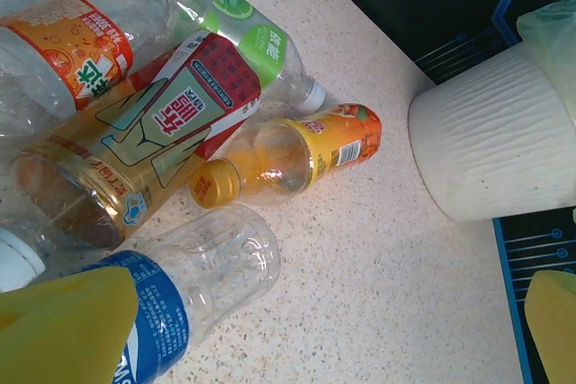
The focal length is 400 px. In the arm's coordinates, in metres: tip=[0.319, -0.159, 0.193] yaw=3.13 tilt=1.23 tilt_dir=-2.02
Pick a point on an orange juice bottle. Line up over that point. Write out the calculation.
Orange juice bottle: pixel (278, 156)
Where the gripper would land: (51, 336)
Gap right in the picture ≈ 0.086 m
Gap up in the picture ≈ 0.119 m
Picture right, in the arm's axes = (cos(yaw), sin(yaw)) = (cos(3.13), sin(3.13)) = (-1.000, 0.012)
Picture up, in the arm's axes = (-sin(yaw), cos(yaw)) = (-0.012, -1.000)
Move = gap right × picture right + gap up × picture up = 0.086 × (-1.000, 0.012) + 0.119 × (-0.012, -1.000) = (-0.087, -0.118) m
Goal = tip + move = (0.319, -0.159) + (-0.087, -0.118) = (0.232, -0.277) m
Length of the move = √((-0.087)² + (-0.118)²) = 0.147 m
Lined up to begin with (within 0.02 m)? 0.147 ≥ 0.02, so no
